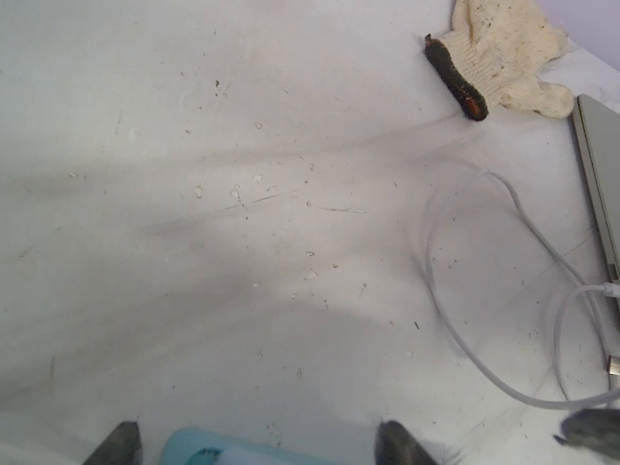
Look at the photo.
the spot at pixel <587, 192> camera range: 14.1 inches.
the spot at pixel <308, 0> camera range: 9.7 inches.
distance camera to the spot at pixel <214, 369>: 5.8 inches.
nearest to cam (the spot at pixel <606, 180>|the spot at pixel <86, 438>): The spot at pixel <86, 438>.
farther from lens, the spot at pixel <613, 252> or the spot at pixel <258, 296>: The spot at pixel <613, 252>.
estimated 3D distance, the spot at pixel <308, 0> to the spot at pixel <258, 296>: 7.7 inches.
direct distance the spot at pixel <587, 192>–the spot at pixel <613, 252>: 2.3 inches.
